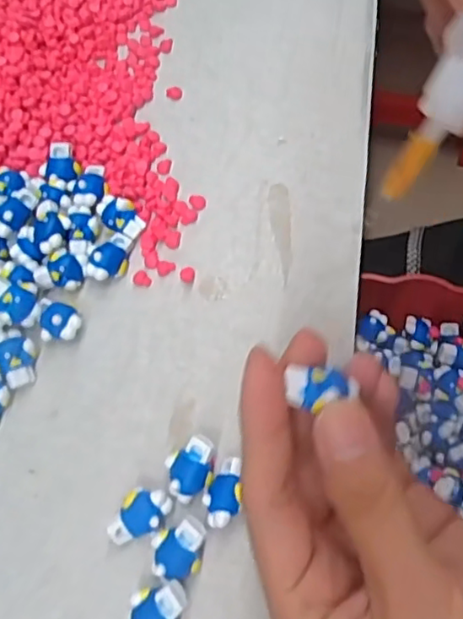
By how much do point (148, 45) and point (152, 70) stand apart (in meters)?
0.017

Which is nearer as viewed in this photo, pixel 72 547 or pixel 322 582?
pixel 322 582

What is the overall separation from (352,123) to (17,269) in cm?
16.0

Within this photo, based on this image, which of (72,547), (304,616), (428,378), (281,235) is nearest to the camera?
(304,616)

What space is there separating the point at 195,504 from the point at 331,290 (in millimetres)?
94

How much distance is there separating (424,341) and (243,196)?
0.394 feet

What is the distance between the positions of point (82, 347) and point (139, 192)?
7.0 cm

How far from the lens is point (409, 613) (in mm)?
156

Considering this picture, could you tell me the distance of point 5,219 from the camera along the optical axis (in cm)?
25.0

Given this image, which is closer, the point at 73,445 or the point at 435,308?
the point at 73,445

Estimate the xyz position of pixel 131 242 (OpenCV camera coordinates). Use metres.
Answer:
(-0.043, -0.030, 0.258)

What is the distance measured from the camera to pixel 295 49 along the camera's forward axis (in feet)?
0.925

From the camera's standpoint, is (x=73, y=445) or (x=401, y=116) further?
(x=401, y=116)

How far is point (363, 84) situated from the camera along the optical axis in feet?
0.894

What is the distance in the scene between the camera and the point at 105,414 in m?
0.242

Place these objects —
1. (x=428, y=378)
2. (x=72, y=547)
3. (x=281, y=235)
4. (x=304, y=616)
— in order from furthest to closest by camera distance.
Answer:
(x=428, y=378)
(x=281, y=235)
(x=72, y=547)
(x=304, y=616)

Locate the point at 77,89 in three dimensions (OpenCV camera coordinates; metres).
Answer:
(-0.076, -0.108, 0.282)

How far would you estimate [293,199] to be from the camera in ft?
0.854

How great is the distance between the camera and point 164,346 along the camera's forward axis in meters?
0.248

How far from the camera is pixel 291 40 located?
0.284 metres

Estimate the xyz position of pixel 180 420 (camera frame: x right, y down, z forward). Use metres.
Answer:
(-0.019, 0.040, 0.239)

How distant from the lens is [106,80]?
0.284 m

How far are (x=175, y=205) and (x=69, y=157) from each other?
0.054 m
